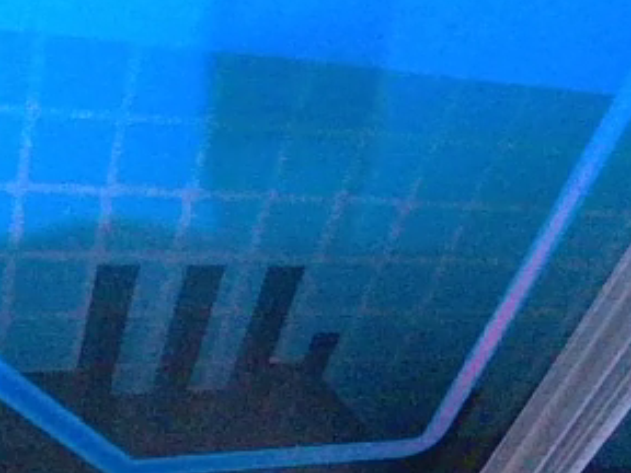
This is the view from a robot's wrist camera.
**Question:** If I'm looking through this camera, how far away is the spot at pixel (x=616, y=447) (centimetres)? No need to be exact. Leave out the unit.
**Answer:** 56

**Question:** If I'm looking through this camera, how far away is the spot at pixel (x=152, y=307) (centimetres)? No need to be exact. Leave out the unit.
**Answer:** 41

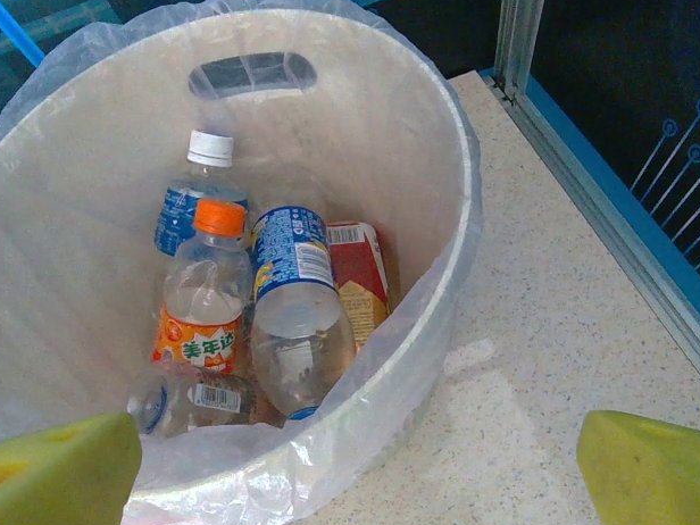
**Question:** If I'm looking through this camera, how far away is the spot at pixel (x=694, y=228) (centimetres)? No need to be exact. Leave out the unit.
**Answer:** 44

**Question:** If I'm looking through this camera, how far away is the spot at pixel (x=284, y=394) (centimetres)? No need to be exact. Leave out the unit.
**Answer:** 25

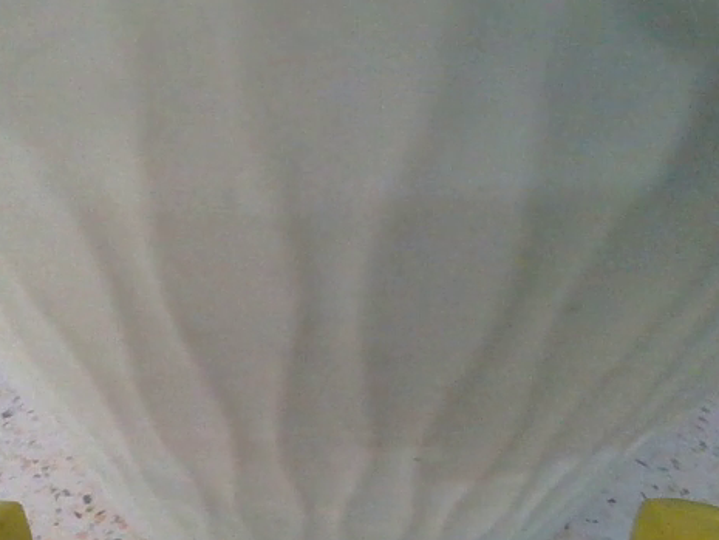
**Question:** If I'm looking through this camera, how far away is the spot at pixel (x=373, y=257) (centimetres)? No need to be exact. Leave out the unit.
**Answer:** 7

**Question:** If I'm looking through this camera, how far away is the spot at pixel (x=164, y=209) (centimetres)? No need to be exact. Leave out the unit.
**Answer:** 7

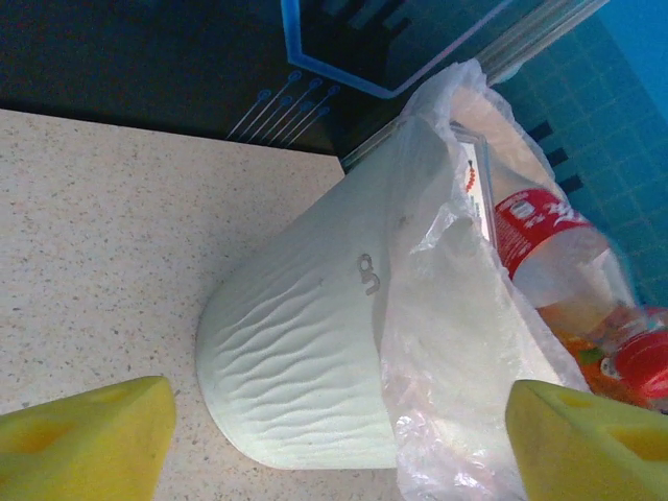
**Question:** If I'm looking through this camera, how far away is the spot at pixel (x=252, y=188) (centimetres)? No need to be exact. Leave out the unit.
**Answer:** 53

**Question:** If I'm looking through this camera, how far away is the spot at pixel (x=130, y=353) (centimetres)? No need to be exact. Leave out the unit.
**Answer:** 34

